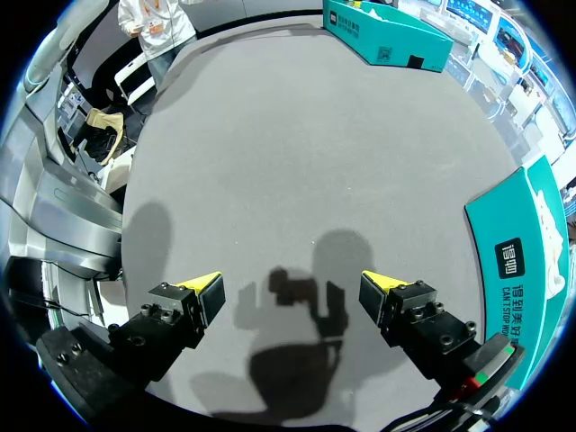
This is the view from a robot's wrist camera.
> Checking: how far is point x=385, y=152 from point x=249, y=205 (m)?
0.220 m
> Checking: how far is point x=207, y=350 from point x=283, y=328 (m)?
0.118 m
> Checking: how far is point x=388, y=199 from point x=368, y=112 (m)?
0.173 m
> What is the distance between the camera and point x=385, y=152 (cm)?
26.5 cm
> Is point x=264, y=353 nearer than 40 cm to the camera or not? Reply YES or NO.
YES
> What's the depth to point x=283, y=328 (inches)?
7.7 in
